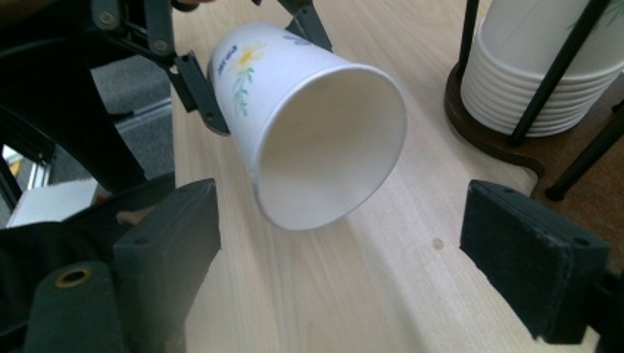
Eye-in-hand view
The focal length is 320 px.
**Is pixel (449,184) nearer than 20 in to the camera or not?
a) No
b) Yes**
b

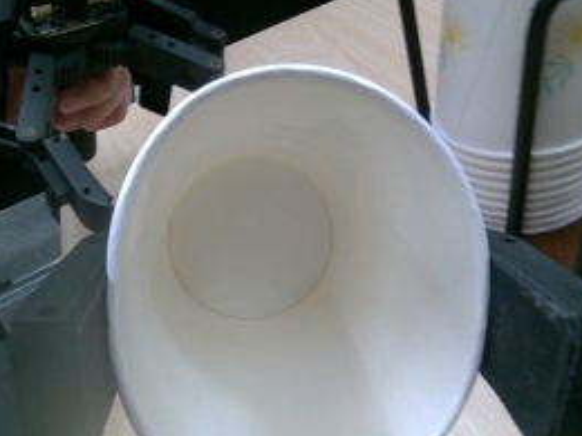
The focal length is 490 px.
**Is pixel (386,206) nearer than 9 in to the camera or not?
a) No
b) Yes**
b

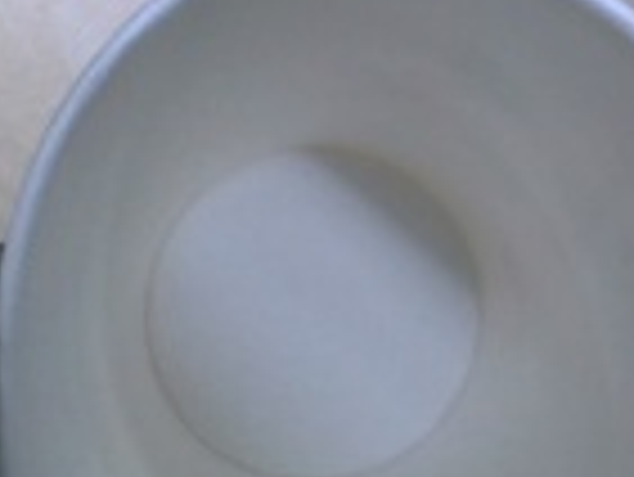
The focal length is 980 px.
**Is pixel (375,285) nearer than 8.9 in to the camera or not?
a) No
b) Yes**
b

